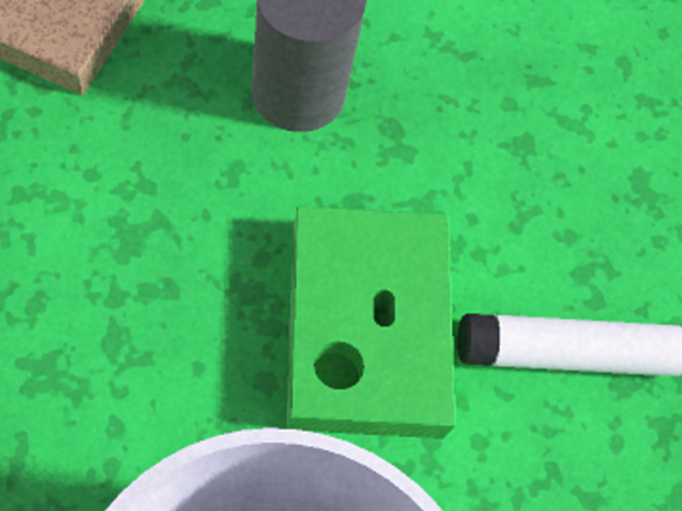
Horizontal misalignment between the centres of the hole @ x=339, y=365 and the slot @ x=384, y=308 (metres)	0.025
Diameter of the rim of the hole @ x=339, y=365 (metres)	0.016
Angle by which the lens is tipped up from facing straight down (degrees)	25
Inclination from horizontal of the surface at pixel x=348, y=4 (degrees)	0
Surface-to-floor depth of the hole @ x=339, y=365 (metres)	0.013
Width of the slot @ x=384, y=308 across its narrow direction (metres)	0.007
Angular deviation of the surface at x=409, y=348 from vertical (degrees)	90
